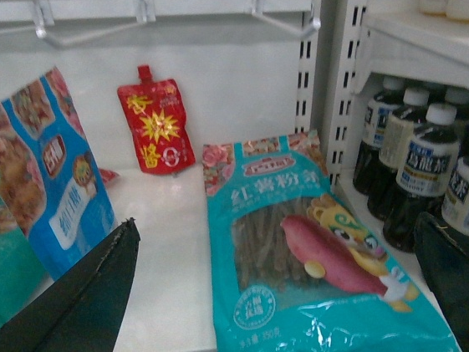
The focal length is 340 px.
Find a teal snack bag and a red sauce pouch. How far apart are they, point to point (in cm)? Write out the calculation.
Teal snack bag: pixel (306, 281), depth ≈ 32.3 cm
Red sauce pouch: pixel (151, 104), depth ≈ 52.1 cm
Gap in the image plane ≈ 28.6 cm
Depth gap = 52.1 - 32.3 = 19.8 cm
Distance = √(gap in the image plane² + depth gap²) = √(28.6² + 19.8²) = 34.8 cm
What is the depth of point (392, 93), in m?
0.517
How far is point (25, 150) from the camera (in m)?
0.247
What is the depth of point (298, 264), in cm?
33.9
